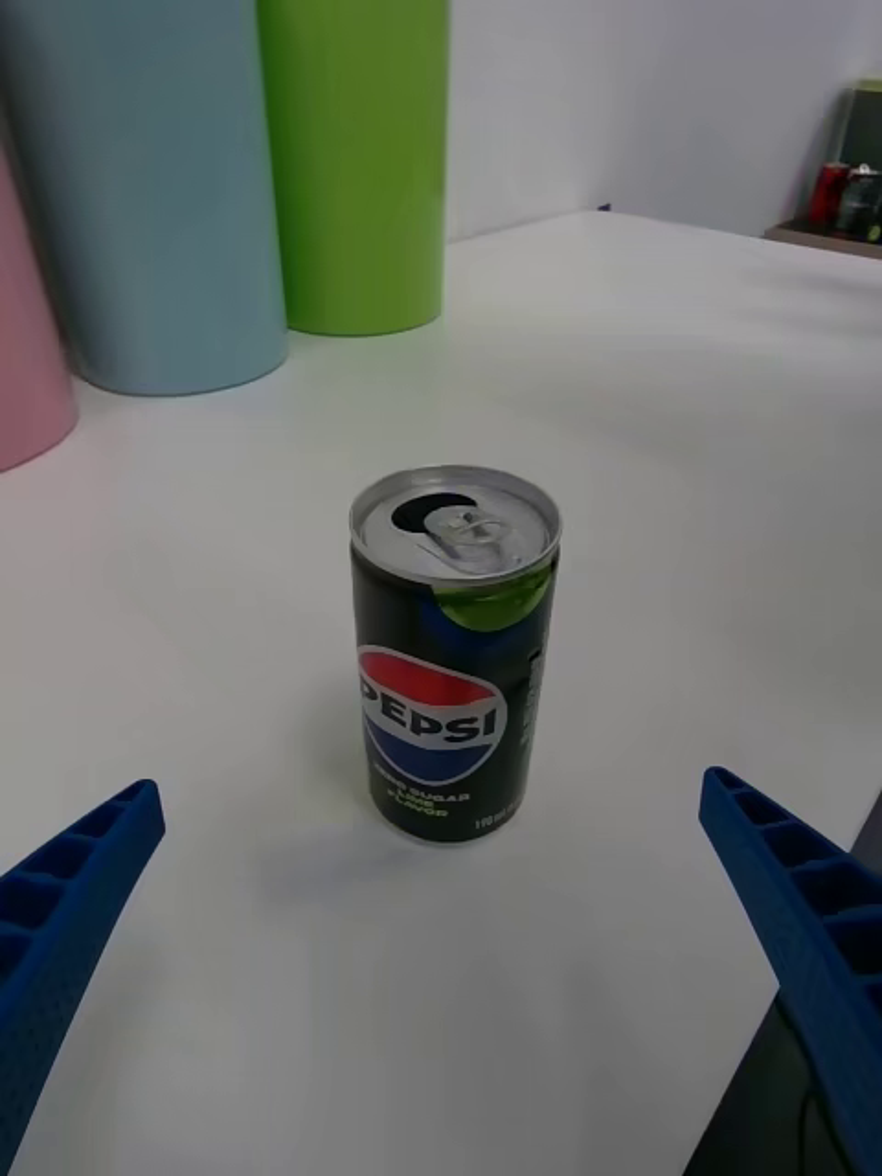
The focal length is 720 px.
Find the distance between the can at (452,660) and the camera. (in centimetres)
Approx. 17.2 centimetres.
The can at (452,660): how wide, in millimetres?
Approx. 49 millimetres.
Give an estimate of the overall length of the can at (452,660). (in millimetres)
Approx. 112 millimetres.
